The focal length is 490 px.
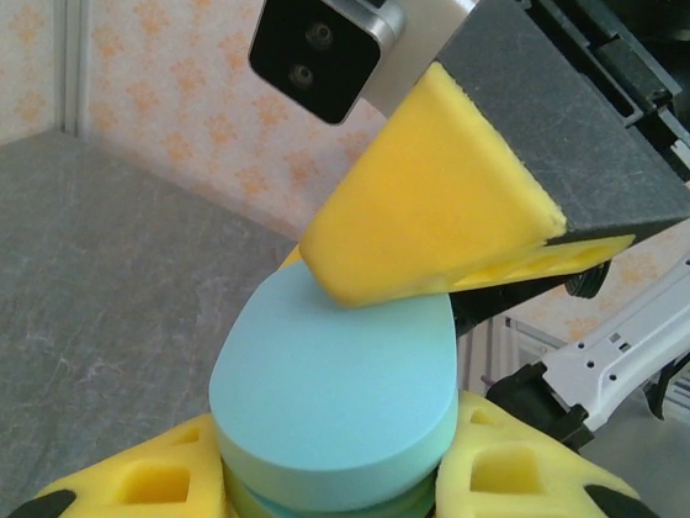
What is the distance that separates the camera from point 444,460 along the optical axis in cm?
6.8

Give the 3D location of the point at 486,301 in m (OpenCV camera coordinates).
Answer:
(0.047, 0.014, 0.163)

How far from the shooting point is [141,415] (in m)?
0.439

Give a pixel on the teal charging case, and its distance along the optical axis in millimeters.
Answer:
[334, 387], 72 millimeters

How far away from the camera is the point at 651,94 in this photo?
113mm

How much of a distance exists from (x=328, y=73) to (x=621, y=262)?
65.6 centimetres

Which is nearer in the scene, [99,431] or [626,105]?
[626,105]

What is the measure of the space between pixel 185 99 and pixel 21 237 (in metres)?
0.323

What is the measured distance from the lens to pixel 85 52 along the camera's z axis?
743 millimetres

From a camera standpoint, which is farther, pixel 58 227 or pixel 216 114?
pixel 216 114

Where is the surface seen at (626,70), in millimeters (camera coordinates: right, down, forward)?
(65, -43, 113)

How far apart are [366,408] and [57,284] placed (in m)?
0.559

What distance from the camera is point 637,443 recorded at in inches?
25.41

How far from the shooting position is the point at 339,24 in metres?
0.148

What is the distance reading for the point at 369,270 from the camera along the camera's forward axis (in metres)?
0.080

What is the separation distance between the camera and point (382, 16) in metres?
0.148

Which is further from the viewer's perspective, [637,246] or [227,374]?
[637,246]

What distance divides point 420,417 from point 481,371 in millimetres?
621
